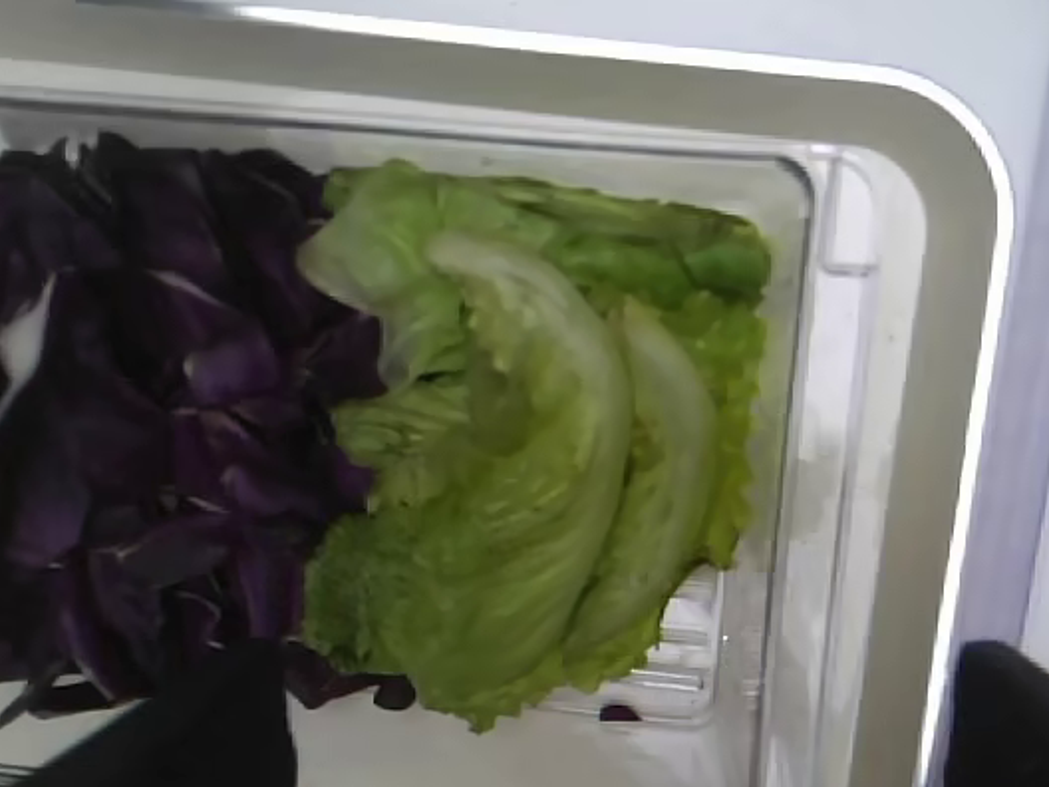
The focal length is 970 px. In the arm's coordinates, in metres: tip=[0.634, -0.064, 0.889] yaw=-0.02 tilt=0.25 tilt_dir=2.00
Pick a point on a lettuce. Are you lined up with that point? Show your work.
Lettuce: at (507, 497)
Spot straight below the gripper: (662, 536)
Error right in the picture ≈ -0.030 m
Error up in the picture ≈ 0.010 m
Picture right, in the arm's axes = (cos(yaw), sin(yaw)) = (cos(-0.02), sin(-0.02)) = (1.000, -0.020)
Picture up, in the arm's axes = (-sin(yaw), cos(yaw)) = (0.020, 1.000)
Move = error right · picture right + error up · picture up = -0.030 · (1.000, -0.020) + 0.010 · (0.020, 1.000) = (-0.030, 0.011) m
Goal = tip + move = (0.634, -0.064) + (-0.030, 0.011) = (0.604, -0.053) m
Distance to move = √((-0.030)² + 0.011²) = 0.032 m
Lined up (within 0.02 m)? 0.032 ≥ 0.02, so no
